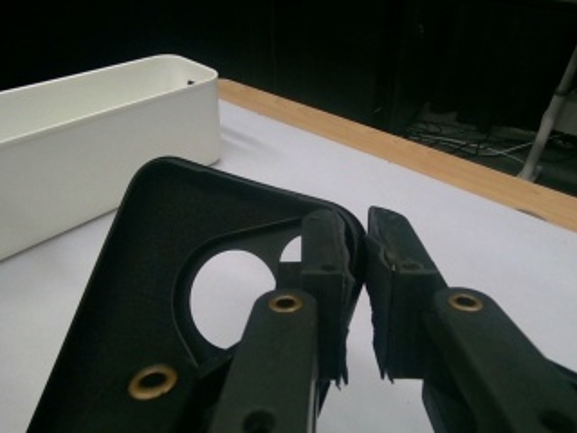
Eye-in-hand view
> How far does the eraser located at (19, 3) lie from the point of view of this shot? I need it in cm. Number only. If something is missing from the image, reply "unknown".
unknown
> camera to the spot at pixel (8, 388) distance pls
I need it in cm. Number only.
24.1
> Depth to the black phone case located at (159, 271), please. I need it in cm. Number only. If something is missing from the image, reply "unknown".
9.4
